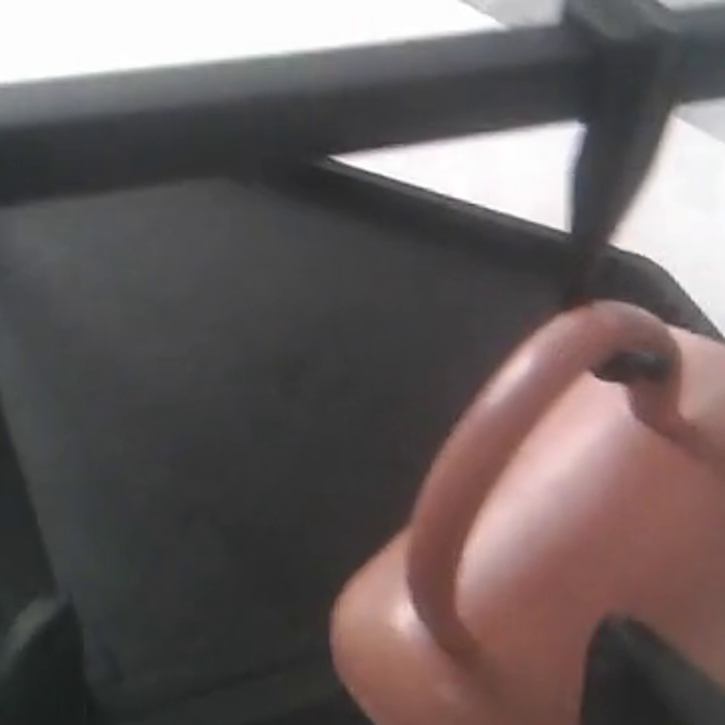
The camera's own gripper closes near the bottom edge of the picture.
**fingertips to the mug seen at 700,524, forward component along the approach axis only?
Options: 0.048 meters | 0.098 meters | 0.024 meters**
0.048 meters

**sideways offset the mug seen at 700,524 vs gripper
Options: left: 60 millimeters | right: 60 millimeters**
right: 60 millimeters

